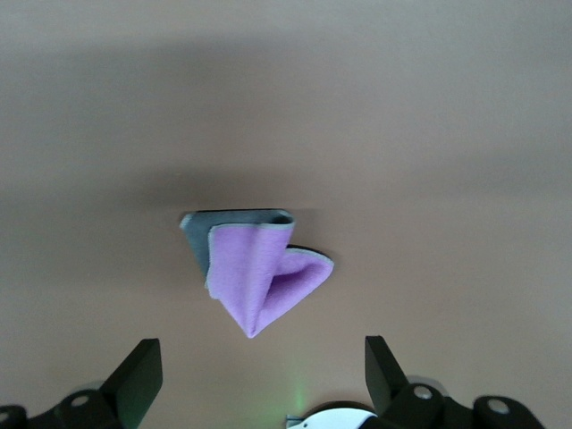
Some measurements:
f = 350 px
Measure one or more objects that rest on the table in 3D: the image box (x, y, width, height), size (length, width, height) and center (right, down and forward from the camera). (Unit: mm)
purple and gray cloth: [181, 209, 152, 129]; [135, 125, 49]; [-34, 48, 356] mm

